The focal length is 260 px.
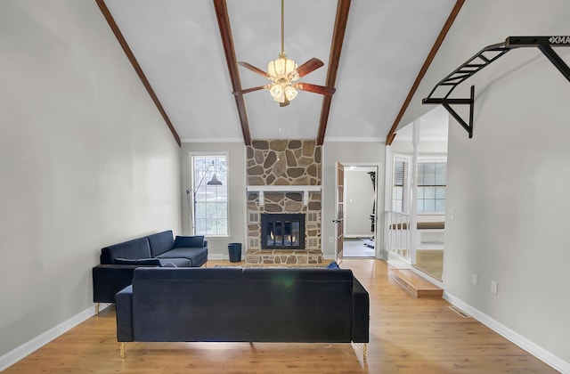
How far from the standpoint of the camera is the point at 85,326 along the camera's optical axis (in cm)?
301

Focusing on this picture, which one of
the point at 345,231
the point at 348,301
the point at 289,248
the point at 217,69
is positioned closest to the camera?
the point at 348,301

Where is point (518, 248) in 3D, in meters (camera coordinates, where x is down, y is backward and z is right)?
(0.63, -2.63, 2.39)

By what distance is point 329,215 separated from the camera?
5973mm

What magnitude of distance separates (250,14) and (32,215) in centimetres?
360

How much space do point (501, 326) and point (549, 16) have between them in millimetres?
3116

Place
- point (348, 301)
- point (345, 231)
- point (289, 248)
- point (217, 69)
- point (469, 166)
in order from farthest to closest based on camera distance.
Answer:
1. point (345, 231)
2. point (289, 248)
3. point (217, 69)
4. point (469, 166)
5. point (348, 301)

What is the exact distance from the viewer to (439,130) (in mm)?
5500

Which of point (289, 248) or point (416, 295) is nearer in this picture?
point (416, 295)

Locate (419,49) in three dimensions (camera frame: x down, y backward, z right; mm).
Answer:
(-2179, -4062, 2123)

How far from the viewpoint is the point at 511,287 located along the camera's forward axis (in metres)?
2.70

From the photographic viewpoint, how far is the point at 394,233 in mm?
5891

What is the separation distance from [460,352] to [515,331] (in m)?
0.66

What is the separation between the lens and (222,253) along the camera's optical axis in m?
6.01

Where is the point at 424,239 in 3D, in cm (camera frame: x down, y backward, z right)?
(133, -645, 350)

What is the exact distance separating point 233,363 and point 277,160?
429 centimetres

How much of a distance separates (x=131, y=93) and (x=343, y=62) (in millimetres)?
3525

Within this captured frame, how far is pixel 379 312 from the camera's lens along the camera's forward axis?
11.1 feet

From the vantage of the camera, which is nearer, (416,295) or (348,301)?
(348,301)

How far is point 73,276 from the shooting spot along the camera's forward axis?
3016 mm

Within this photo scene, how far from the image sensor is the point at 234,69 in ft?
13.8

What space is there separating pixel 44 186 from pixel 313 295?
9.83 feet

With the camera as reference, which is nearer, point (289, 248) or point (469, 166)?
point (469, 166)
